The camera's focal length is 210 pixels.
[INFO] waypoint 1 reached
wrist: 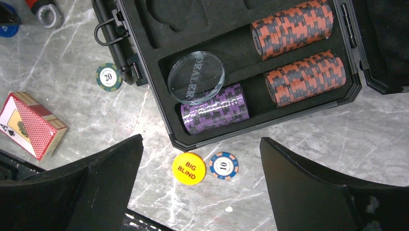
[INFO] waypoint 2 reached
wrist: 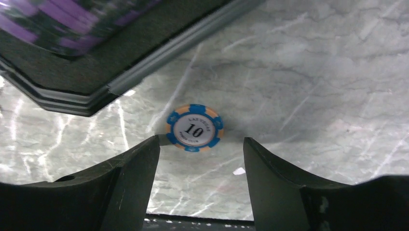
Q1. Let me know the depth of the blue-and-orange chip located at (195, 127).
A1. Roughly 14.6cm.

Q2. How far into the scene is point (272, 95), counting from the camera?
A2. Close to 13.3cm.

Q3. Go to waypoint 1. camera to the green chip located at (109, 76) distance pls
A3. 29.6cm or so.

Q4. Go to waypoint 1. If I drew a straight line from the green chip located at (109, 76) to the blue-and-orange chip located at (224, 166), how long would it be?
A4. Just about 20.6cm.

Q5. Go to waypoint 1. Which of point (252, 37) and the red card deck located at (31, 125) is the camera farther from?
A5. The red card deck located at (31, 125) is deeper.

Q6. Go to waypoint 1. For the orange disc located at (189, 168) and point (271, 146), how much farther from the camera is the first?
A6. The gap is 17.8cm.

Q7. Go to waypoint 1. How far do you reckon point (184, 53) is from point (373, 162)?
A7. Estimated: 27.4cm.

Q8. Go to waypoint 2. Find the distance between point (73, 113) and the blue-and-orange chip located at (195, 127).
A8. 8.2cm or so.

